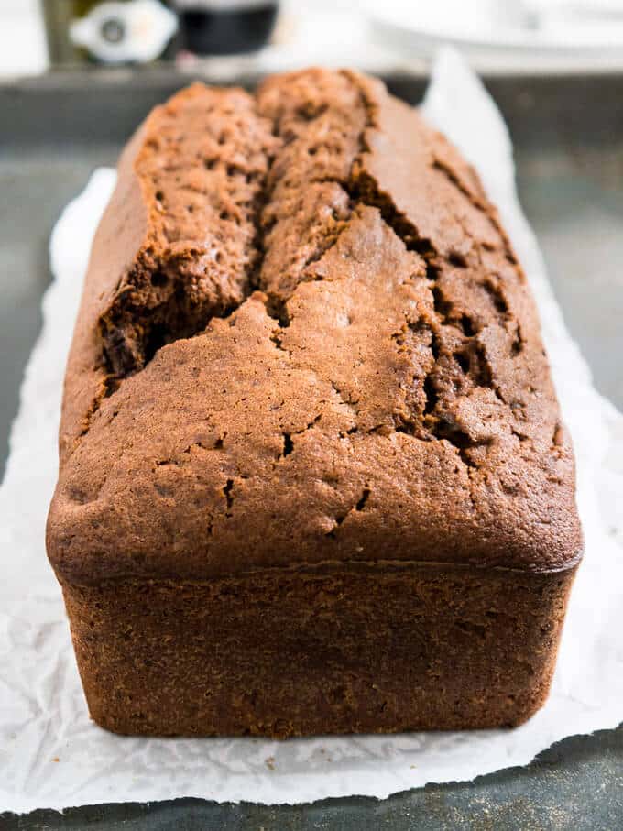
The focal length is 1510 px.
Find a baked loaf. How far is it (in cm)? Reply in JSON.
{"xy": [309, 431], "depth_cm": 34.7}
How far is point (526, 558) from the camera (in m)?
0.339
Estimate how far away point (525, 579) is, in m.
0.342
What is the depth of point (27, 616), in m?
0.391
